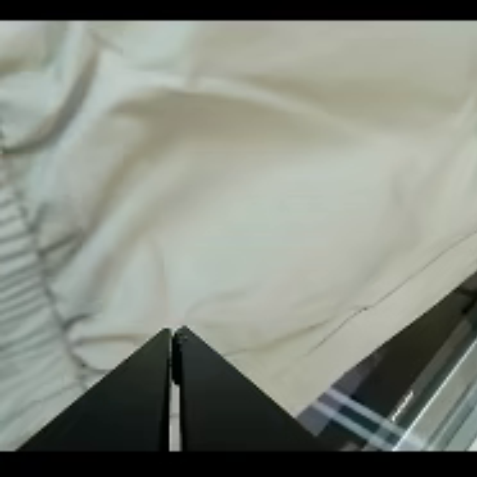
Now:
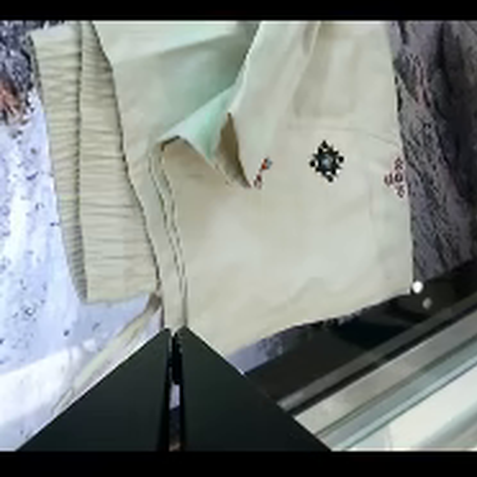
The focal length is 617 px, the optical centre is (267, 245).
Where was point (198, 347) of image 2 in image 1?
on the gripper
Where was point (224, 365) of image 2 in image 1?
on the gripper
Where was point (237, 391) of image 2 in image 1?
on the gripper
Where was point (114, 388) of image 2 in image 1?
on the gripper
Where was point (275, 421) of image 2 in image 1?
on the gripper
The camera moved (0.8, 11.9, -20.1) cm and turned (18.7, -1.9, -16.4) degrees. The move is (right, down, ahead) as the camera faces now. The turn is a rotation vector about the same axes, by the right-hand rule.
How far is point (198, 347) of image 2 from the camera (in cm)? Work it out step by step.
In image 1: it moves with the camera, so can't triangulate
Depth: about 14.5 cm
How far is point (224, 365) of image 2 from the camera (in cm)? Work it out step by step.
In image 1: it moves with the camera, so can't triangulate
Depth: about 13.4 cm
